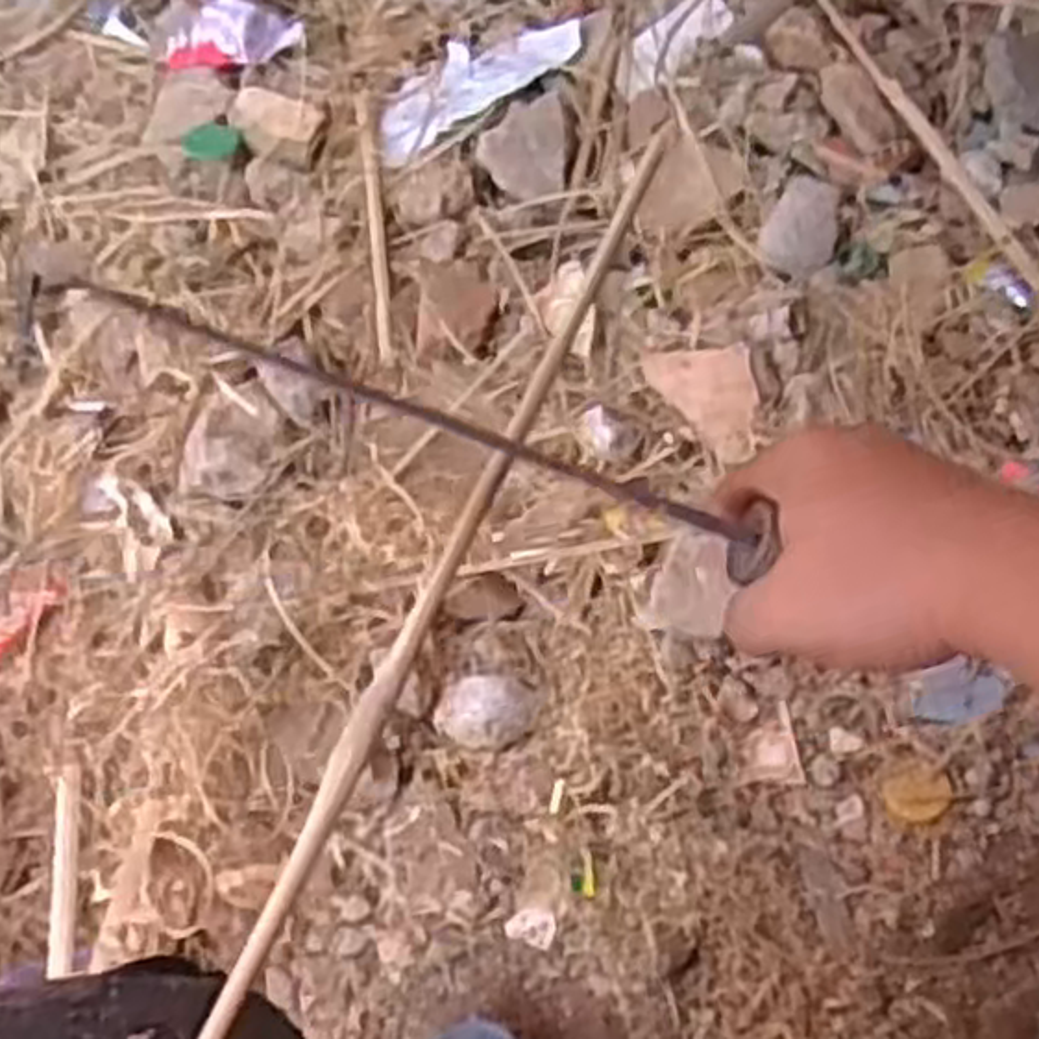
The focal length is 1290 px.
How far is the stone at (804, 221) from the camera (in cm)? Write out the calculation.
Endpoints: (798, 175), (798, 278)
Actual size ≈ 7.4 cm
Size in the image = 278 − 175 = 103 px
Distance from the camera = focal length × actual size ÷ size in the image = 1290 × 7.4 ÷ 103 = 92.7 cm
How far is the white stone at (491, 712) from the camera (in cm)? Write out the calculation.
Endpoints: (433, 712), (537, 712)
Actual size ≈ 6.3 cm
Size in the image = 537 − 433 = 104 px
Distance from the camera = focal length × actual size ÷ size in the image = 1290 × 6.3 ÷ 104 = 78.1 cm
